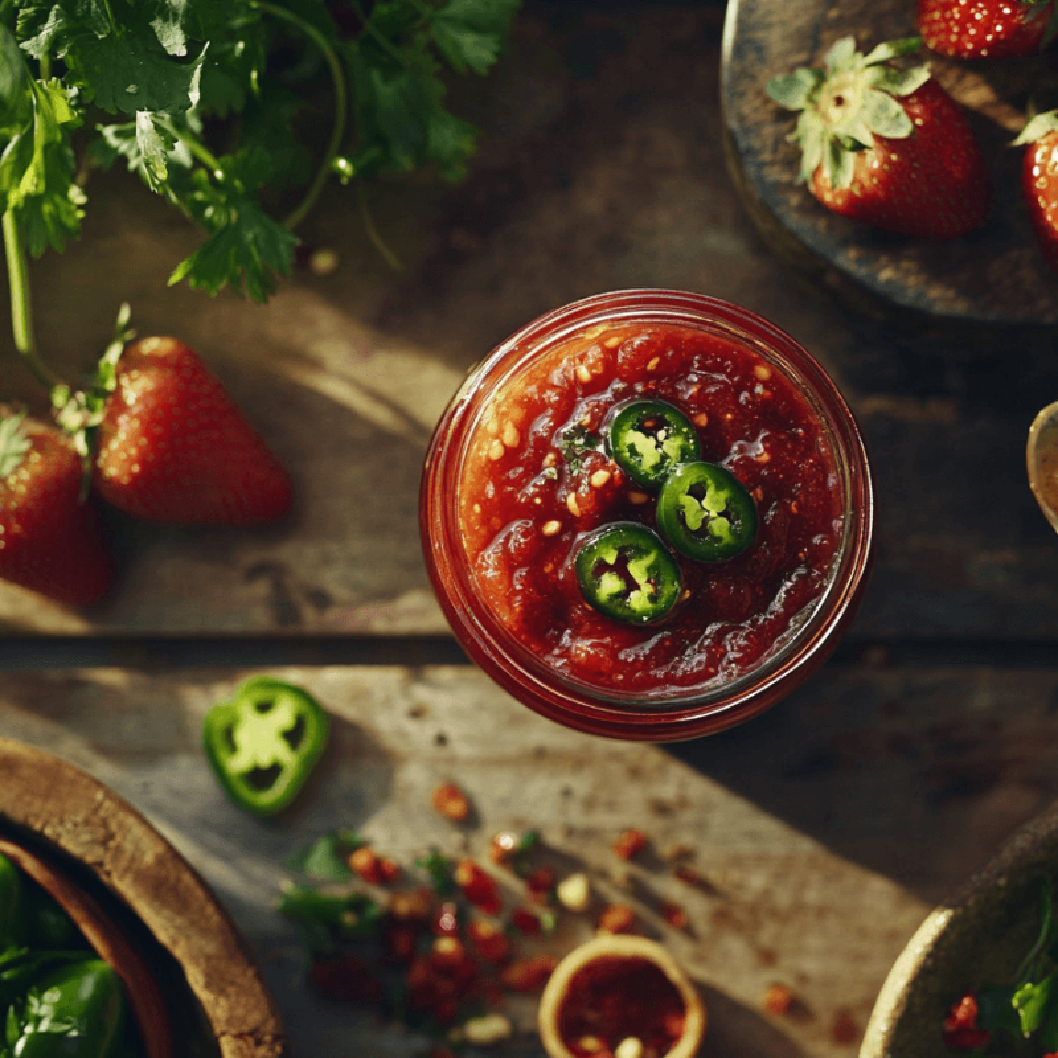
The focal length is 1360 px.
Q: How much distance separates the camera from the jar of red jam near x=646, y=516? Answer in centimeters. Format: JSON
A: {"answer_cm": 22.7}
Q: Answer this for the image: the spot at x=410, y=263 closer to the camera than the jalapeño slice on jam near x=627, y=573? Format: JSON
A: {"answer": false}
Q: Could you estimate how far the red strawberry near x=886, y=143 is from the camera? Answer in centimeters. Format: JSON
A: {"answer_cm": 24.3}
Q: quick check: the spot at x=933, y=718 or the jar rim closer to cam? Format: JSON
A: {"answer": "jar rim"}
Q: How far away from the viewer does the spot at x=791, y=849 sit? Answer in centimeters. Format: JSON
A: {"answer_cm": 27.7}
Q: the depth at the spot at x=160, y=672? Answer in centimeters. Format: JSON
A: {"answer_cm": 28.2}
